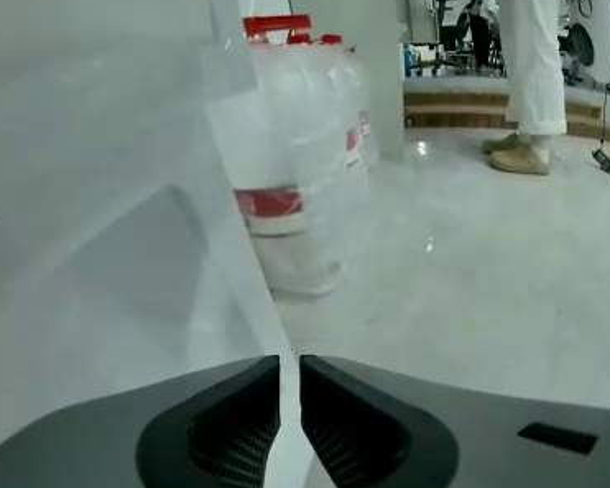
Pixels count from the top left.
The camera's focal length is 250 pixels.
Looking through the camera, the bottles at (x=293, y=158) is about 0.377 m away.
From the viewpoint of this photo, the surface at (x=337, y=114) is 0.414 m away.
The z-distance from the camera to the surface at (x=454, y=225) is 0.640 m.
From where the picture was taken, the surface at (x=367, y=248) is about 0.616 m away.
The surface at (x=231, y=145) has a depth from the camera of 0.374 m.
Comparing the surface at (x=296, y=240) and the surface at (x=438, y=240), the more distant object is the surface at (x=438, y=240).
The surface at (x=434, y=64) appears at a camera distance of 2.557 m.
